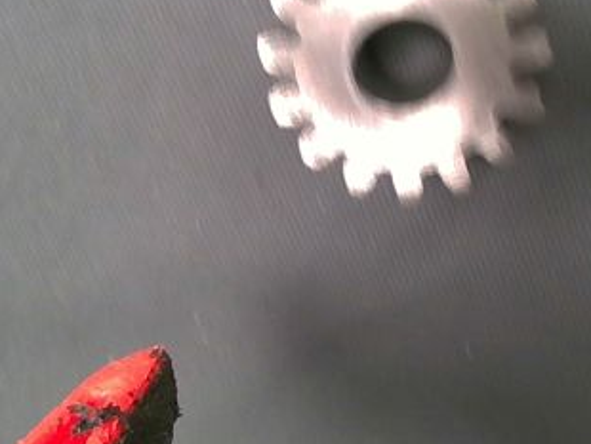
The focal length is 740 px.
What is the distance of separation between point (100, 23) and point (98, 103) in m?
0.015

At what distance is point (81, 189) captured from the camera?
149mm

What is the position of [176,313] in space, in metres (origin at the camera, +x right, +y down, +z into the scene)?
(-0.024, 0.019, 0.157)

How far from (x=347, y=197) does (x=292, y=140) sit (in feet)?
0.049

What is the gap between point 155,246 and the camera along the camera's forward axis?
151 millimetres

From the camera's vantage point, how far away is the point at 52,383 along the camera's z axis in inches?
6.67

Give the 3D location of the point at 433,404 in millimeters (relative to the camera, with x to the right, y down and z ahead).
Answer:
(30, 39, 156)

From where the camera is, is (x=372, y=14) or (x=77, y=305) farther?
(x=77, y=305)

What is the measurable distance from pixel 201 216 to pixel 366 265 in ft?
0.111

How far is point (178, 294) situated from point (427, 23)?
0.075 m

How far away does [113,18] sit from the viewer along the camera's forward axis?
13.4 cm

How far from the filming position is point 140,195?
14.7 centimetres

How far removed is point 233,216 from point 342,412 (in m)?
0.050

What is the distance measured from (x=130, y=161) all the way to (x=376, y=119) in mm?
56

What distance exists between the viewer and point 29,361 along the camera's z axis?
16.8 cm

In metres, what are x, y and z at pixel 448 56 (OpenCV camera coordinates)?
(0.026, -0.028, 0.121)

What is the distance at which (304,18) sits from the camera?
0.105 metres

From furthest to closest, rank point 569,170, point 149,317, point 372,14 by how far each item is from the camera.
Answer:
point 149,317
point 569,170
point 372,14

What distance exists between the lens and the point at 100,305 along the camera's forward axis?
15.9 cm

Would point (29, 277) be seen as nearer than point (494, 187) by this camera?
No

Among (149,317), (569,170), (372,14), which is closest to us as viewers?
(372,14)

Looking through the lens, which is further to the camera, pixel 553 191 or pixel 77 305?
pixel 77 305

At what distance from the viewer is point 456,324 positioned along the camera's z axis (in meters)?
0.148
